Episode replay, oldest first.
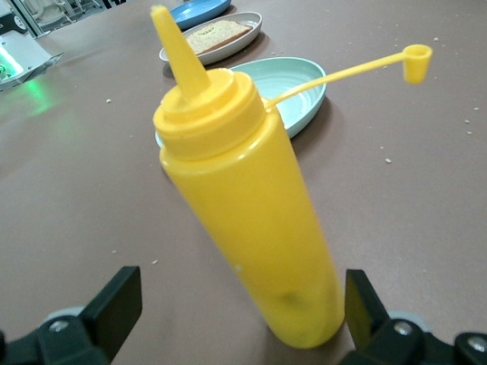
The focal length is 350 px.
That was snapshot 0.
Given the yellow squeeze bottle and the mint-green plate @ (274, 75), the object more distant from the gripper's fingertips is the mint-green plate.
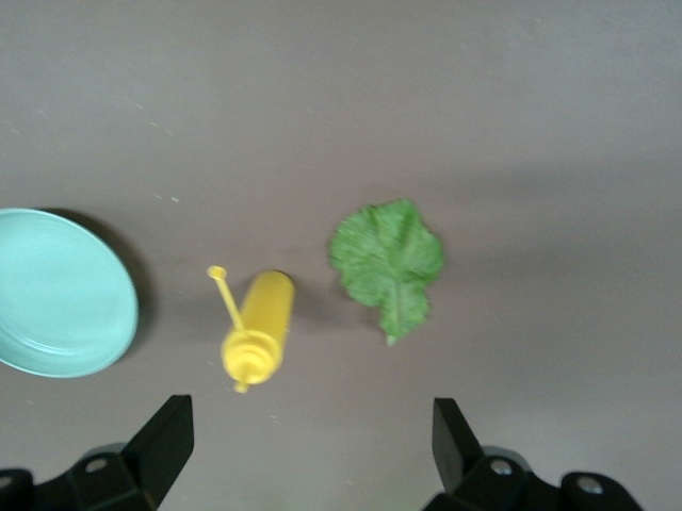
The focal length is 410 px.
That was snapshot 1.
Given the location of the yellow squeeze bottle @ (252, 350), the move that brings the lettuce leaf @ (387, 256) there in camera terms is 120mm left, 75mm down and 124mm back.
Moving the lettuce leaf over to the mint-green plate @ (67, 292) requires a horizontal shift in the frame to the left.
